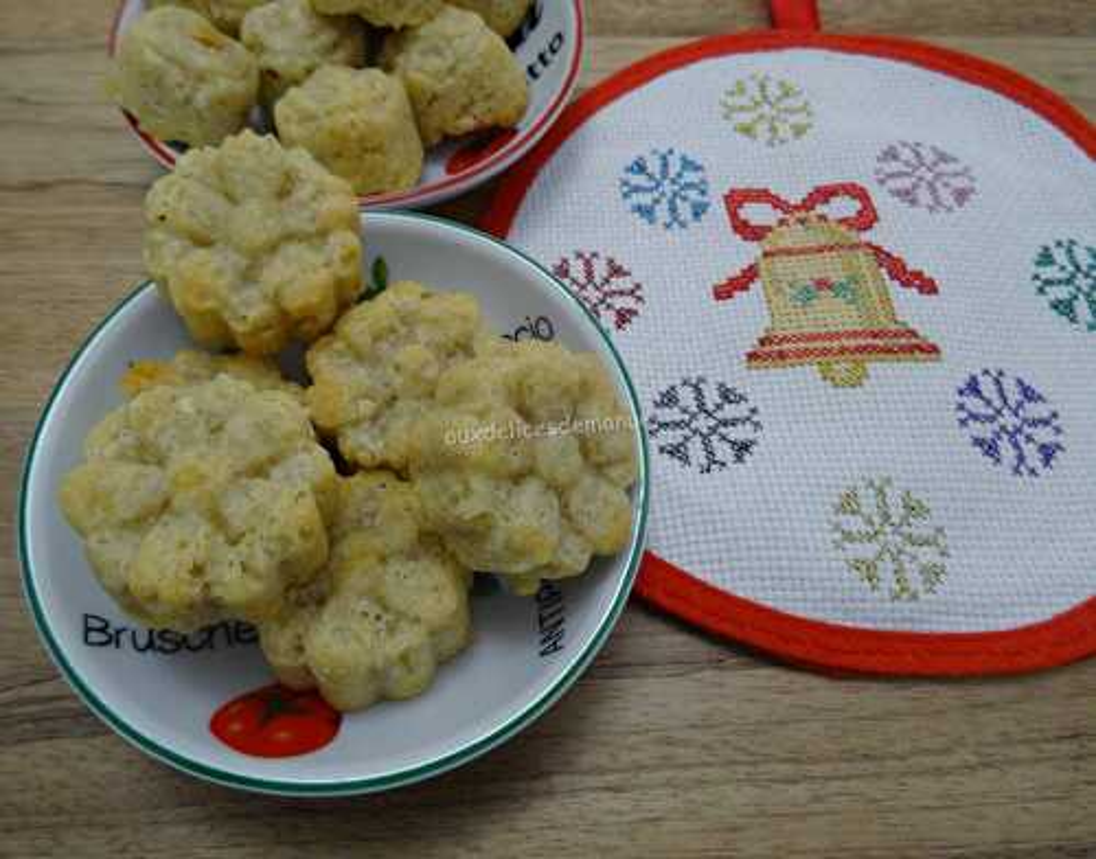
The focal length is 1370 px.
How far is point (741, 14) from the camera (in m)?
0.468
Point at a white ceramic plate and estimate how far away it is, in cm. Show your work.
Position in the image: (226, 656)
Opposite edges: (47, 643), (643, 472)
Size in pixels = √((643 − 47)² + (643 − 472)²) = 620 px
Real size ≈ 14.1 cm
Depth = focal length × real size / size in pixels = 1370 × 14.1 / 620 = 31.2 cm
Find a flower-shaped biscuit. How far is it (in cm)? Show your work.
Position in the image: (202, 500)
Opposite edges: (73, 527), (334, 474)
Size in pixels = √((334 − 73)² + (527 − 474)²) = 266 px
Real size ≈ 5.8 cm
Depth = focal length × real size / size in pixels = 1370 × 5.8 / 266 = 29.9 cm
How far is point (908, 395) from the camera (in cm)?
38.1
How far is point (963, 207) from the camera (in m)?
0.420
